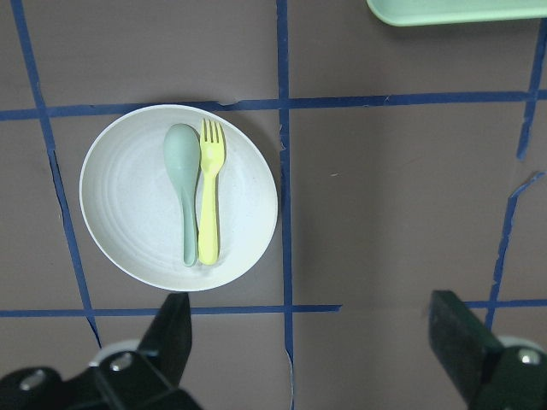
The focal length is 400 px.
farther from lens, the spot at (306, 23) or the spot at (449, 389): the spot at (449, 389)
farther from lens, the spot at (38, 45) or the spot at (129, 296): the spot at (129, 296)
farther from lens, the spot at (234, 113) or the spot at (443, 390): the spot at (443, 390)
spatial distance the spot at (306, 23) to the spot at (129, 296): 35.5 cm
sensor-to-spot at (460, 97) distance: 38.2 cm
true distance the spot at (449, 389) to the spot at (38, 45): 60.2 cm
